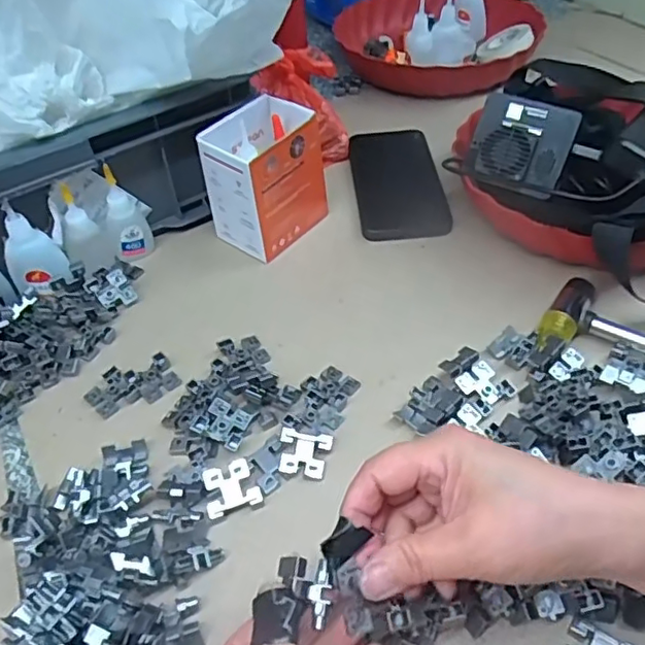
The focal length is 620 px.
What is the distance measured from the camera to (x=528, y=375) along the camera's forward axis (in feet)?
1.392

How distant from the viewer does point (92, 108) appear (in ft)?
1.511

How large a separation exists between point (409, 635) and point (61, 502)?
21.8 cm

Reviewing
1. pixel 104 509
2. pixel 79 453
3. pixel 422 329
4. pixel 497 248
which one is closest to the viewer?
pixel 104 509

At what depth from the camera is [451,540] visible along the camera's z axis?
26.5 cm

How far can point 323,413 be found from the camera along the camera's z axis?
410 mm

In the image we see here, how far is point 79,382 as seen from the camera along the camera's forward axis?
449 mm

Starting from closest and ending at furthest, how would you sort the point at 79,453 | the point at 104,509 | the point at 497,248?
1. the point at 104,509
2. the point at 79,453
3. the point at 497,248

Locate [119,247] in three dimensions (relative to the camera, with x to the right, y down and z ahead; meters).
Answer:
(-0.177, -0.065, 0.535)

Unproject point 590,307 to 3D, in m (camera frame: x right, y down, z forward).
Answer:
(0.197, -0.011, 0.453)

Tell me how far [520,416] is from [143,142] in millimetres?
357

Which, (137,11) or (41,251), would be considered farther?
(41,251)

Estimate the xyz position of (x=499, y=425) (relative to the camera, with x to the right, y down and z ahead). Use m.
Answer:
(0.113, 0.066, 0.395)

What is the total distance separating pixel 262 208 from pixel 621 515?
0.340 metres

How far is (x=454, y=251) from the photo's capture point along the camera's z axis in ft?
1.737

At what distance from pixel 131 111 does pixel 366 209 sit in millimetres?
214

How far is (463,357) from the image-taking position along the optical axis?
42.2 centimetres

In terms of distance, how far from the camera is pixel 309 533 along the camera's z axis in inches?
14.42

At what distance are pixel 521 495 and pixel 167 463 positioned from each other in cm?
22.8

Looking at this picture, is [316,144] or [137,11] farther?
[316,144]

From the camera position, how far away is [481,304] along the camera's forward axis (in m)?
0.500

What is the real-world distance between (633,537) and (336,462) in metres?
0.178
